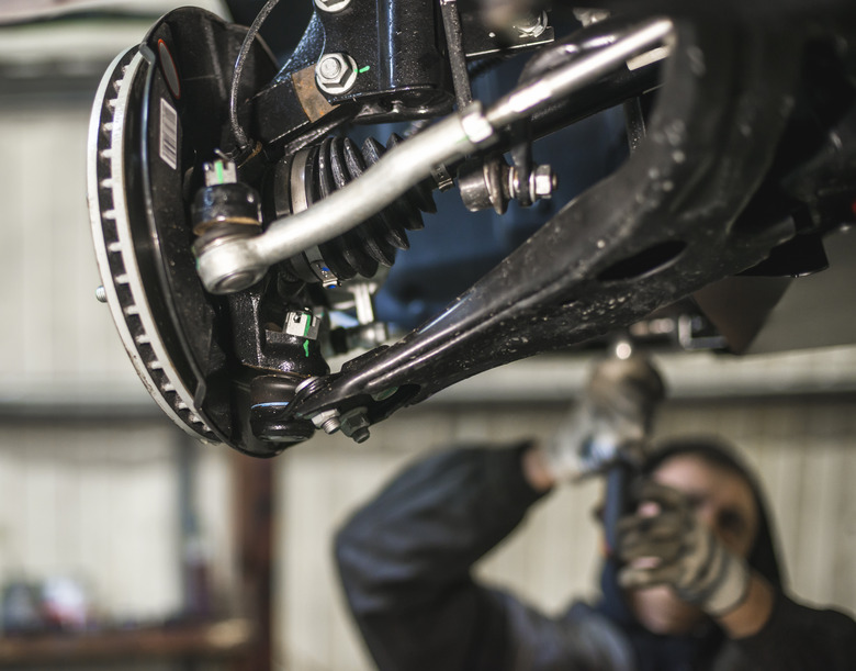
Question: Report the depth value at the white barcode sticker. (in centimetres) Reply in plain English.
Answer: About 64.6 centimeters from the camera.

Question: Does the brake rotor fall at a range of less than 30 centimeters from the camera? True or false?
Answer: False

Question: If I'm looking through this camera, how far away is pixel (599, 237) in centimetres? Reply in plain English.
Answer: Approximately 57.1 centimeters.

